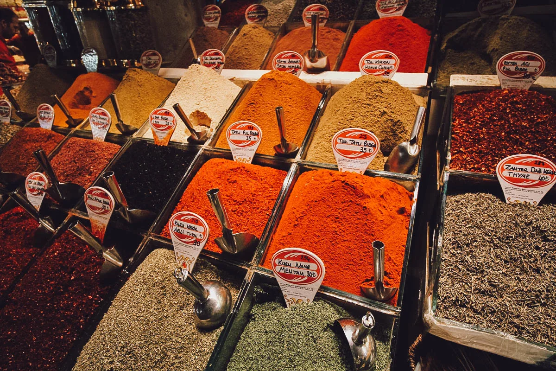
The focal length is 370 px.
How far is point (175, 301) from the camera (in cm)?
85.3
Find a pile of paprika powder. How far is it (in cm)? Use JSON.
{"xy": [345, 226], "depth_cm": 86.5}
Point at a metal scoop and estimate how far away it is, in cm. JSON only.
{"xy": [406, 149], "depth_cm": 97.0}
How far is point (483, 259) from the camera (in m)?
0.80
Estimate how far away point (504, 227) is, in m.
0.84
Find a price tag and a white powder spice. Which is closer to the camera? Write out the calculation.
Price tag: pixel (297, 274), depth: about 76.8 cm
White powder spice: pixel (199, 100), depth: about 132.9 cm
Comparison: 76.8 < 132.9
Answer: price tag
